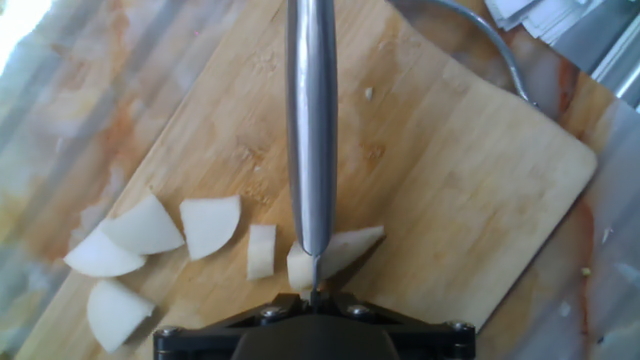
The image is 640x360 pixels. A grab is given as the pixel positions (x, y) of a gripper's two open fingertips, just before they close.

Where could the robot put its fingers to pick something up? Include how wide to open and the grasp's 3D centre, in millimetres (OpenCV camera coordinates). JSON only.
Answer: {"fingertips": [[231, 250], [293, 251]], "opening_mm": 37, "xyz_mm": [-36, 46, 273]}

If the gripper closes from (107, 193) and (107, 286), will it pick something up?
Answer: No

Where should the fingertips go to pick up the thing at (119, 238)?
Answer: [[146, 177], [166, 276]]

